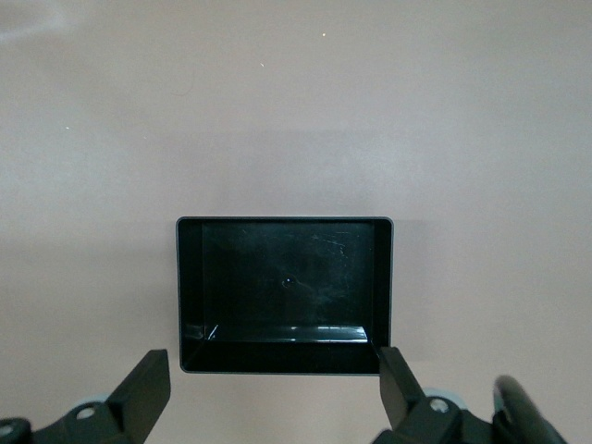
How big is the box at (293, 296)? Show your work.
Actual size: about 33.8 cm
Opposite edges: (178, 296), (390, 296)
Apparent size = 390 - 178 = 212 px
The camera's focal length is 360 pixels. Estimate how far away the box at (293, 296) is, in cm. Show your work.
Depth = focal length * actual size / apparent size = 360 * 33.8 / 212 = 57.4 cm
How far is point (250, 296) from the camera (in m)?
0.64
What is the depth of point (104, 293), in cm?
64.6
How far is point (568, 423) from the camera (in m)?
0.63
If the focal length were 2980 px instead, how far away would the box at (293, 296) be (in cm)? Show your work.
Depth = focal length * actual size / apparent size = 2980 * 33.8 / 212 = 475.1 cm
